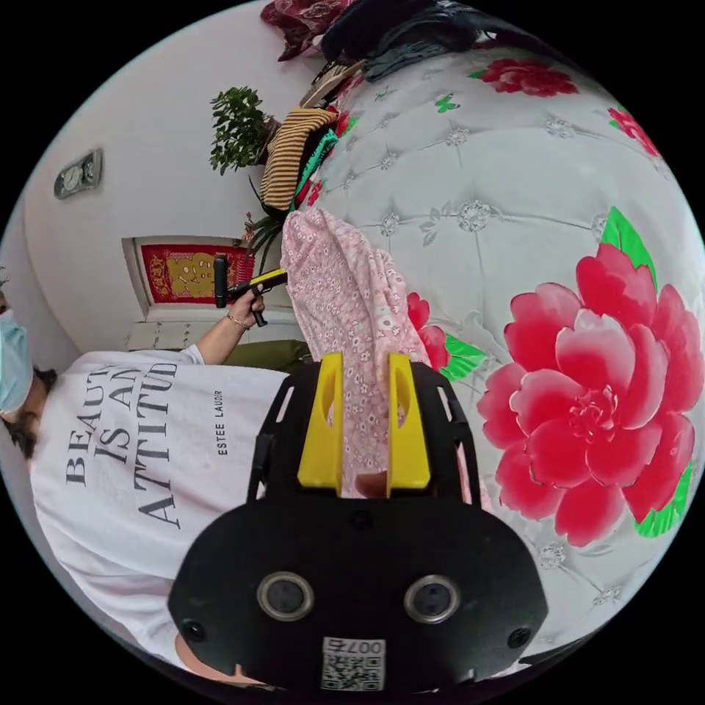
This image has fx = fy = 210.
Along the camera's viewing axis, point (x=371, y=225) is 27 cm out.
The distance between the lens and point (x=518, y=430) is 12 cm.
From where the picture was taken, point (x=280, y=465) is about 6 cm away.
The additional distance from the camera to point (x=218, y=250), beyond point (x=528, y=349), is 135 cm.
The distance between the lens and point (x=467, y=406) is 16 cm.
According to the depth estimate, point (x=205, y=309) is 193 cm from the camera.
